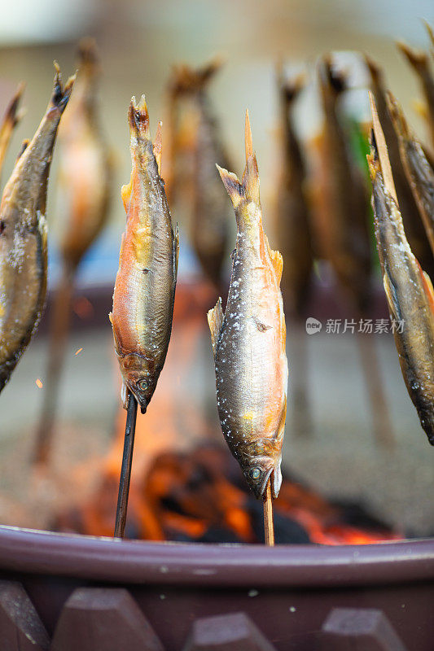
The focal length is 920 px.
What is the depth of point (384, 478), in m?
0.864
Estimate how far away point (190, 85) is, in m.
0.757
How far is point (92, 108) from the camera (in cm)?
74.4
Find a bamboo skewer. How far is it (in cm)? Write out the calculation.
Position in the image: (54, 362)
Opposite edges: (40, 463), (67, 264)
Span in the image = sqrt((67 - 40)^2 + (463 - 264)^2) = 201 px
True span ≈ 18.7 cm
Distance from the camera = focal length * true span / span in the image = 920 * 18.7 / 201 = 85.6 cm
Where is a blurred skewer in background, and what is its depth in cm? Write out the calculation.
Position in the image: (76, 221)
Opposite edges: (44, 462), (93, 42)
Span in the image = sqrt((93 - 44)^2 + (462 - 42)^2) = 423 px
True span ≈ 34.7 cm
Distance from the camera = focal length * true span / span in the image = 920 * 34.7 / 423 = 75.5 cm
